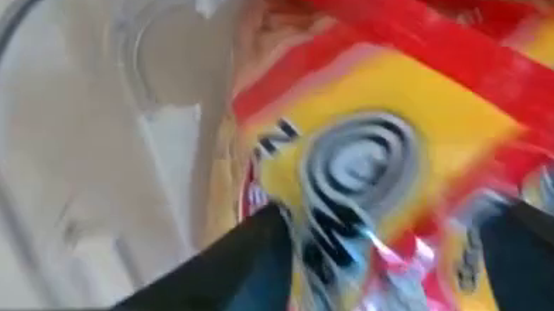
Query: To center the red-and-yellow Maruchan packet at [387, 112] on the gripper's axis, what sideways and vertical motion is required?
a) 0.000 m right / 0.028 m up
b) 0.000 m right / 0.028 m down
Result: a
